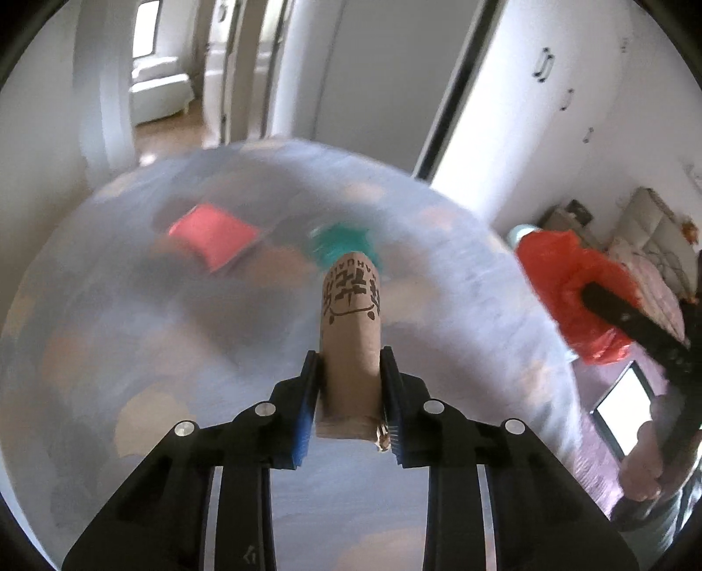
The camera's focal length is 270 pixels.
Find the distance between the pink packet at [213, 235] and the camera.
1. 36.1 centimeters
2. 12.2 centimeters
3. 17.5 centimeters
4. 25.2 centimeters
3
Quick one: depth of pixel [459, 352]?
1. 33.5 centimeters
2. 18.7 centimeters
2
What's the camera depth reading for pixel [161, 366]?
1. 5.9 centimeters
2. 12.6 centimeters
3. 8.6 centimeters
4. 18.4 centimeters
2
For this image, determine the depth of the patterned bed cover at [175, 342].
1. 13.7 centimeters
2. 22.4 centimeters
1
In this picture, how far from the camera is pixel [314, 481]?
1. 42.3 centimeters
2. 11.4 centimeters
3. 21.9 centimeters
4. 81.6 centimeters
2
Depth check: which is nearer the camera, pixel [165, 343] or pixel [564, 217]?
1. pixel [564, 217]
2. pixel [165, 343]
2
